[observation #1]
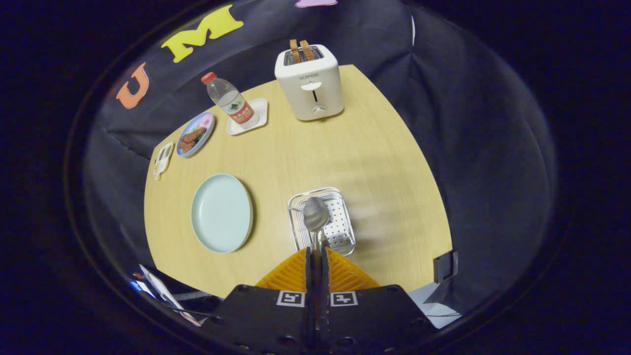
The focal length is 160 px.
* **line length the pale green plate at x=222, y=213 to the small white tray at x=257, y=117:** 0.311 m
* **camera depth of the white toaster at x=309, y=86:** 0.238 m
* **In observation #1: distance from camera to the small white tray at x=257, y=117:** 0.394 m
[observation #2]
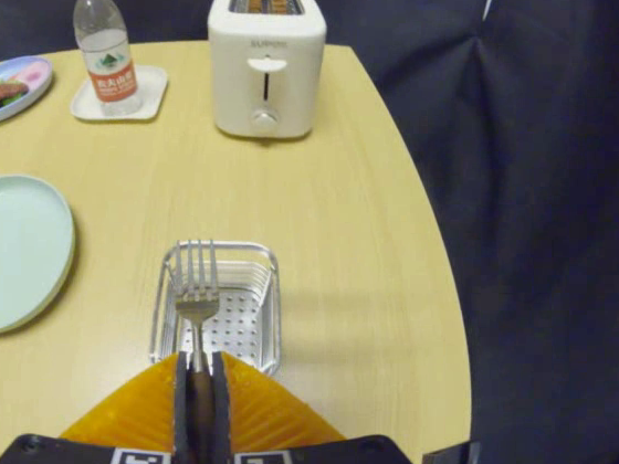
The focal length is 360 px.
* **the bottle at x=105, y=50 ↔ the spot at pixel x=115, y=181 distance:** 0.185 m
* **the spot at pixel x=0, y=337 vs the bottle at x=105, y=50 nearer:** The spot at pixel x=0, y=337
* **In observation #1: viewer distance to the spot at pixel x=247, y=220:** 0.305 m
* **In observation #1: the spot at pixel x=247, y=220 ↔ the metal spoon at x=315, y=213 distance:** 0.204 m
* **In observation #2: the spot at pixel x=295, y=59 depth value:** 0.314 m
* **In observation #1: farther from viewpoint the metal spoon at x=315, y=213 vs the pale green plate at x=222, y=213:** The pale green plate
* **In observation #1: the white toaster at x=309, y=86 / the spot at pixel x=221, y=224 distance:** 0.388 m
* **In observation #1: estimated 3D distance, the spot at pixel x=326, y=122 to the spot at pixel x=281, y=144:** 0.125 m
